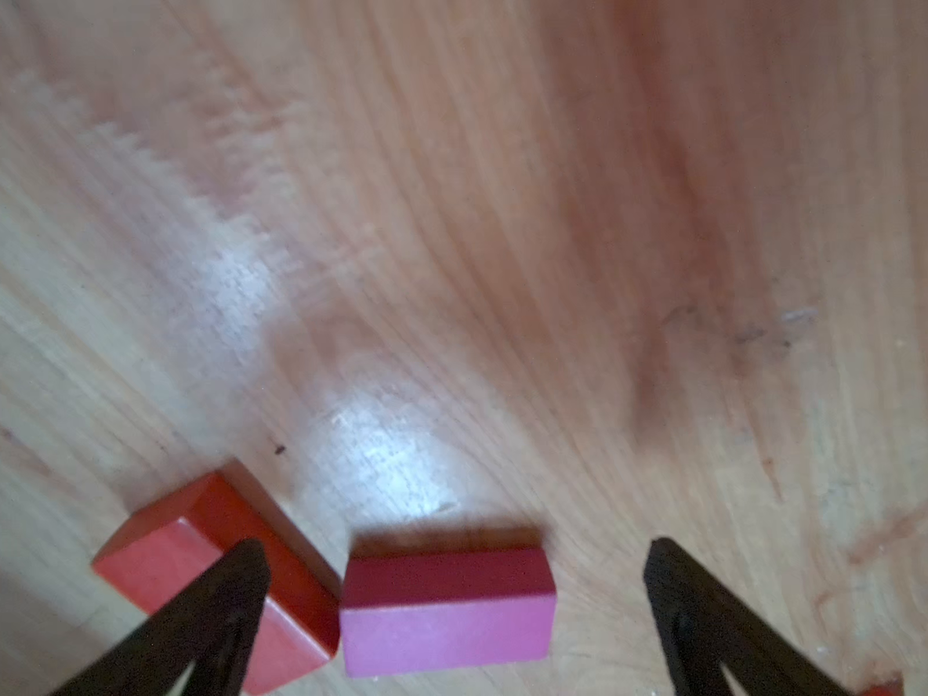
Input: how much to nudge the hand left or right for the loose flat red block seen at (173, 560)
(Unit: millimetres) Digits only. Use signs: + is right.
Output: -67
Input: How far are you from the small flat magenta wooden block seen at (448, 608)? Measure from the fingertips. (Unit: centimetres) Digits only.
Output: 2.4
